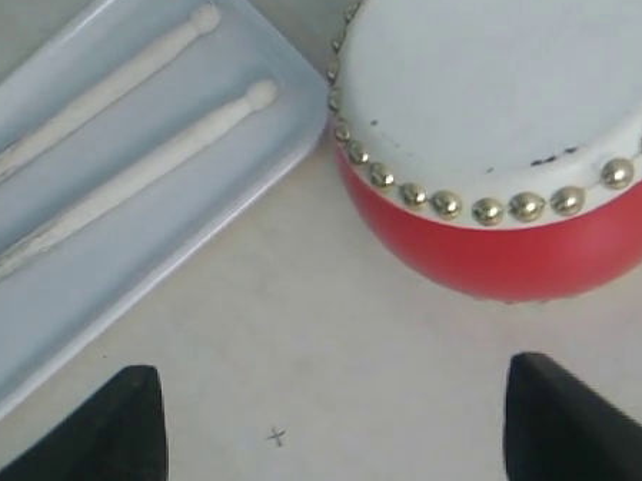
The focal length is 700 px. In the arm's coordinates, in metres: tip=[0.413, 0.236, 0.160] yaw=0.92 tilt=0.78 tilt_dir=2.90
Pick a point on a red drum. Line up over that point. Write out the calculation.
Red drum: at (536, 100)
Spot straight below the gripper: (484, 448)
Error right in the picture ≈ 0.036 m
Error up in the picture ≈ 0.095 m
Picture right, in the arm's axes = (cos(yaw), sin(yaw)) = (cos(0.92), sin(0.92)) = (0.606, 0.796)
Picture up, in the arm's axes = (-sin(yaw), cos(yaw)) = (-0.796, 0.606)
Move = error right × picture right + error up × picture up = 0.036 × (0.606, 0.796) + 0.095 × (-0.796, 0.606) = (-0.054, 0.086) m
Target = tip + move = (0.413, 0.236) + (-0.054, 0.086) = (0.359, 0.322) m
Length of the move = √((-0.054)² + 0.086²) = 0.102 m
Already lined up (within 0.02 m)? 0.102 ≥ 0.02, so no
